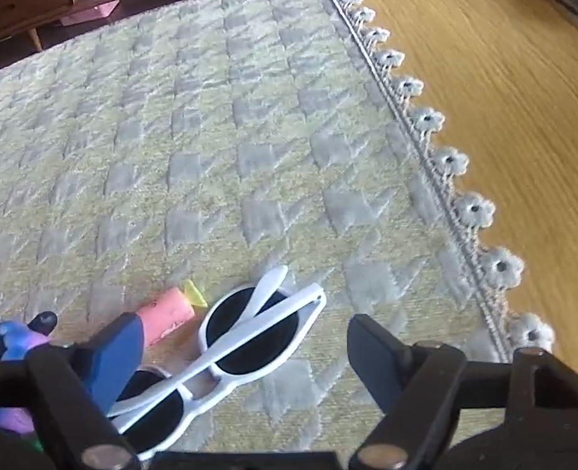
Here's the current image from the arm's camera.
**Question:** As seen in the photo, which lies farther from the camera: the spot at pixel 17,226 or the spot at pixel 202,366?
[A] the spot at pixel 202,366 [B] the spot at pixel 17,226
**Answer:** [B]

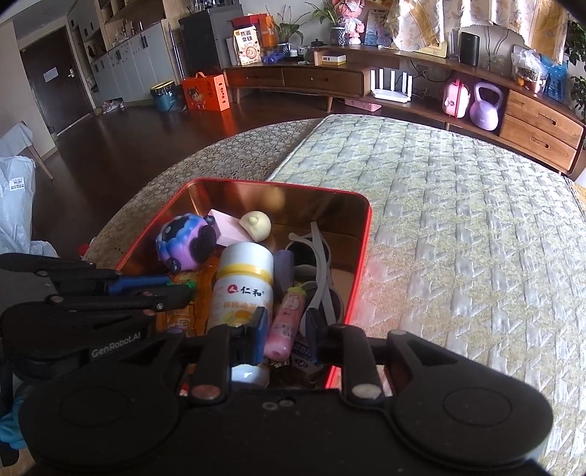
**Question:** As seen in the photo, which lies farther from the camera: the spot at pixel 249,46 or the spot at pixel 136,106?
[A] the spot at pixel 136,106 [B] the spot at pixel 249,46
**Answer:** [A]

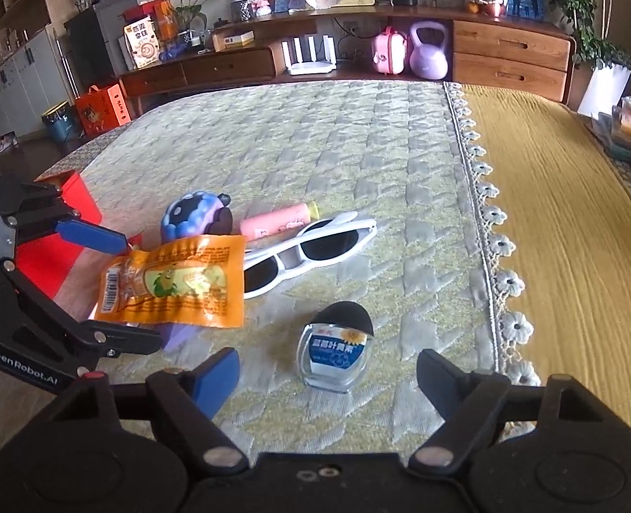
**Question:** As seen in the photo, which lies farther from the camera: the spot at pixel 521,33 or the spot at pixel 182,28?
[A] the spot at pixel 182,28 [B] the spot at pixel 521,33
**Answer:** [A]

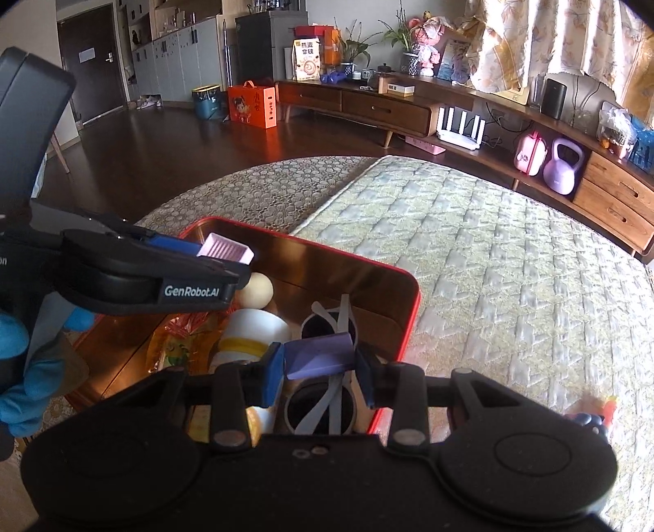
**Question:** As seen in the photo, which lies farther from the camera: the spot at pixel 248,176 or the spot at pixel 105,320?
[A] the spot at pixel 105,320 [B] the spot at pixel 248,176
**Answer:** [B]

